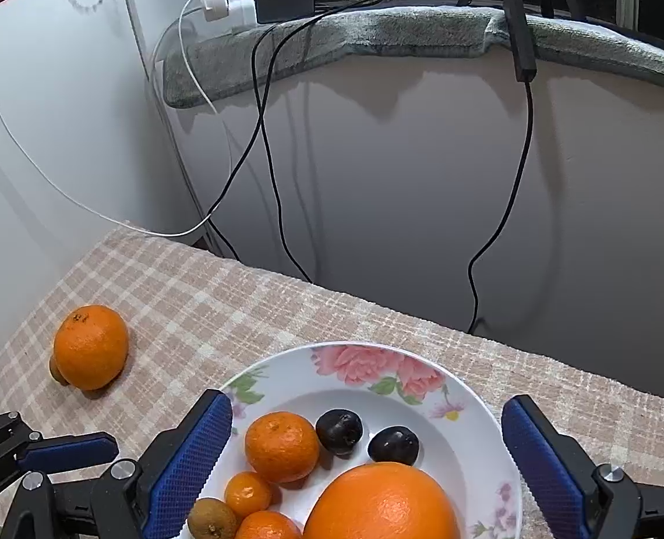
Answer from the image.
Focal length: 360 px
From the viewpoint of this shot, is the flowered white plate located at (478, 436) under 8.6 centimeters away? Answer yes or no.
no
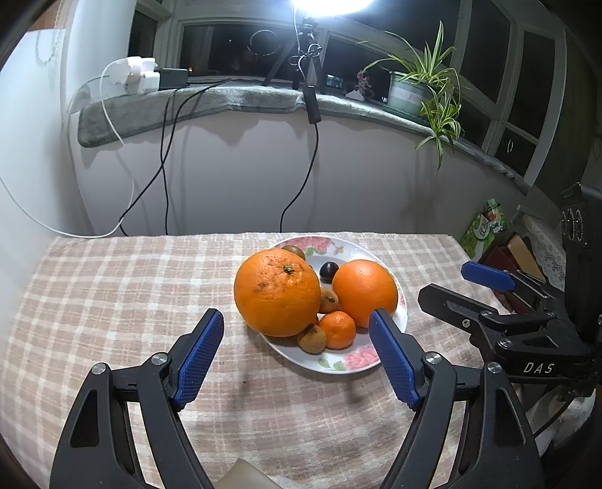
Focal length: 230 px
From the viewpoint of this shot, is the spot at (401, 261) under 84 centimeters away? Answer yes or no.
yes
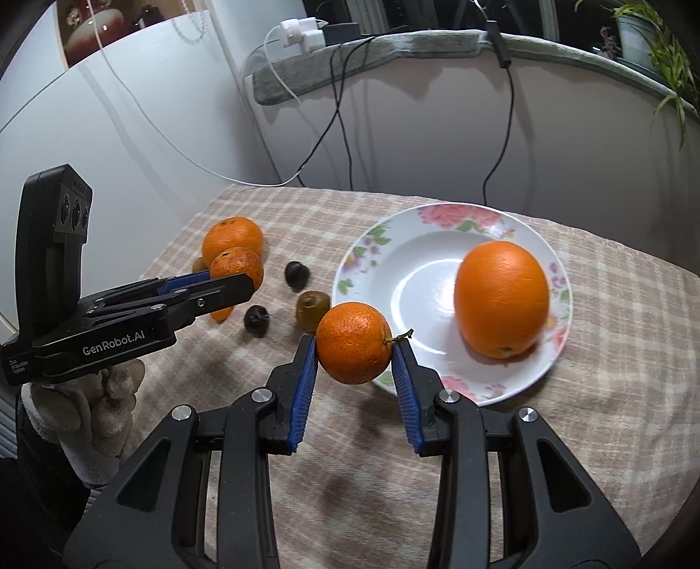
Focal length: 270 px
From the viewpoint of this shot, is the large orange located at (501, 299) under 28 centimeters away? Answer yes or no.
yes
